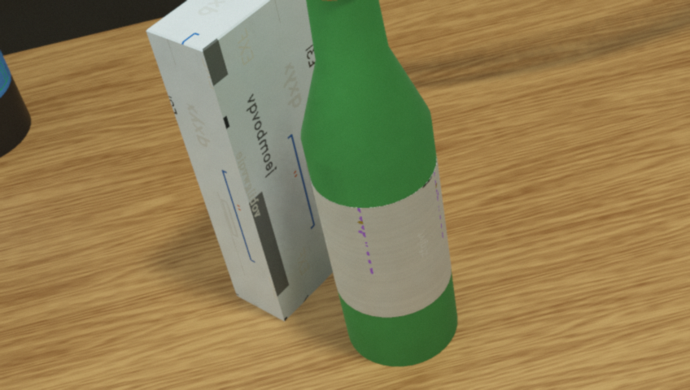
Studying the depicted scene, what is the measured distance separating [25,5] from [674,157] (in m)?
0.59

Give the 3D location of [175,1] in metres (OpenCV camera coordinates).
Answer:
(-0.156, -0.178, 0.947)

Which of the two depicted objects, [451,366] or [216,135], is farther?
[451,366]

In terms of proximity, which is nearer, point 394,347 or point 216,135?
point 216,135

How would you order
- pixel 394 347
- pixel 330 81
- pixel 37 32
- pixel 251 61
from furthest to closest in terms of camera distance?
pixel 37 32
pixel 394 347
pixel 251 61
pixel 330 81

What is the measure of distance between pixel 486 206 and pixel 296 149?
143mm

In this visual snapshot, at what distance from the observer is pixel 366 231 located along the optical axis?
1.548ft

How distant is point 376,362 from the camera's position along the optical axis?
0.54 meters

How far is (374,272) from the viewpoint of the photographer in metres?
0.49

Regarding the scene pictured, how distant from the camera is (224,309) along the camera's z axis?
0.59 metres

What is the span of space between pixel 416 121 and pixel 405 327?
11.9 centimetres

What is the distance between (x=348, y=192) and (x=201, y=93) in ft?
0.27

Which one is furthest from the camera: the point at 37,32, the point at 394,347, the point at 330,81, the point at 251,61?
the point at 37,32

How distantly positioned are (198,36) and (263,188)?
0.09 m

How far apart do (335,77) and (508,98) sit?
0.917 feet

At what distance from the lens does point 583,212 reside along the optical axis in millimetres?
599

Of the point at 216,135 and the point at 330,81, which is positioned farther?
the point at 216,135

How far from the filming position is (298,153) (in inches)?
20.87

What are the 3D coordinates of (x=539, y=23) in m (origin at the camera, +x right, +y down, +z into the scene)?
(0.140, -0.124, 0.746)

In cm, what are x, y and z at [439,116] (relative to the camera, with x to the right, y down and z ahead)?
(6.3, -5.2, 68.5)

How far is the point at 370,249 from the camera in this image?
47.9 centimetres

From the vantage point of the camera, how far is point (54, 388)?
22.22 inches

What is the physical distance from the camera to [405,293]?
1.643 feet
